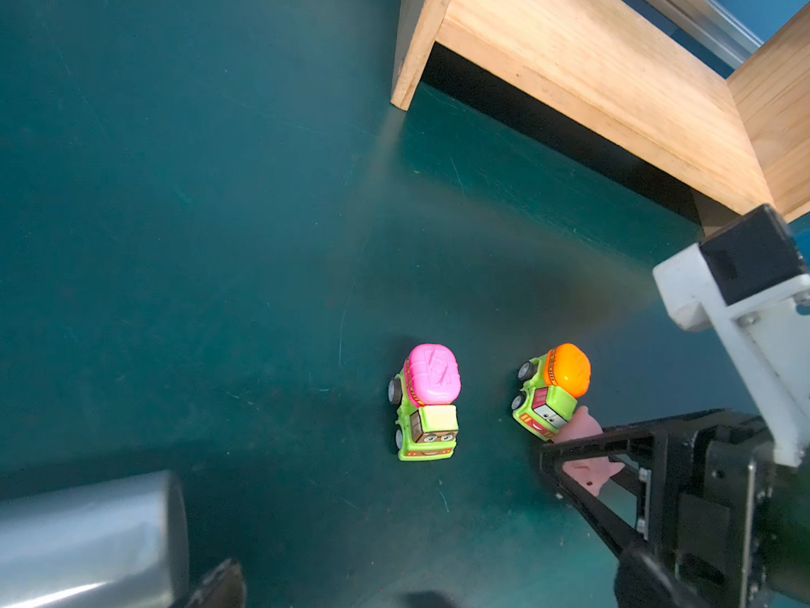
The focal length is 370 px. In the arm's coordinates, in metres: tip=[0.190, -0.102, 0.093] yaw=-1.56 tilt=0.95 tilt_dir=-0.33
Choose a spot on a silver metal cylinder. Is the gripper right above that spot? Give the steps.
Silver metal cylinder: pixel (36, 541)
Spot straight below the gripper: (343, 556)
Offset right in the image ≈ -0.095 m
Offset up in the image ≈ 0.008 m
Image right, in the arm's axes = (cos(yaw), sin(yaw)) = (cos(-1.56), sin(-1.56)) = (0.011, -1.000)
Image up, in the arm's axes = (-sin(yaw), cos(yaw)) = (1.000, 0.011)
Move = offset right * image right + offset up * image up = -0.095 * (0.011, -1.000) + 0.008 * (1.000, 0.011) = (0.007, 0.095) m
Goal = tip + move = (0.190, -0.102) + (0.007, 0.095) = (0.197, -0.007) m
Distance to move = sqrt(0.007^2 + 0.095^2) = 0.095 m
Lined up (within 0.02 m)? 0.095 >= 0.02, so no
